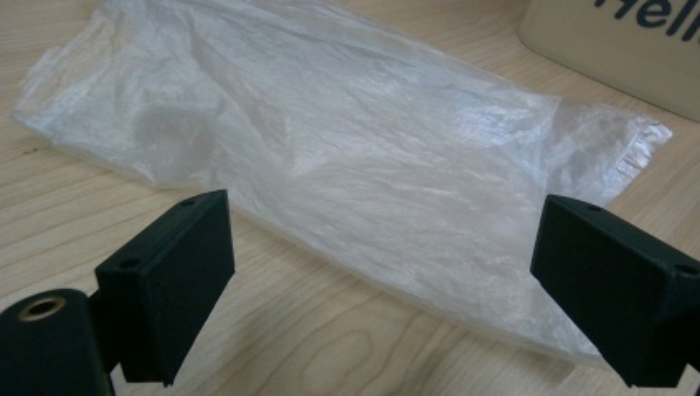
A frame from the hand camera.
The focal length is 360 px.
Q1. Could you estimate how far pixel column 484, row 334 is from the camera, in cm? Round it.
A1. about 12 cm

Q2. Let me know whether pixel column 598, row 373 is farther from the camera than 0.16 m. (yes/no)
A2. no

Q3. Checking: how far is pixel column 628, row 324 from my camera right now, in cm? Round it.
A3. about 7 cm

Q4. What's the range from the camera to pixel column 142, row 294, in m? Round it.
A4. about 0.06 m

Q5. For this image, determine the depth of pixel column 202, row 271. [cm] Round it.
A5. about 8 cm

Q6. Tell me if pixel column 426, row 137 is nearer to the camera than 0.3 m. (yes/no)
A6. yes

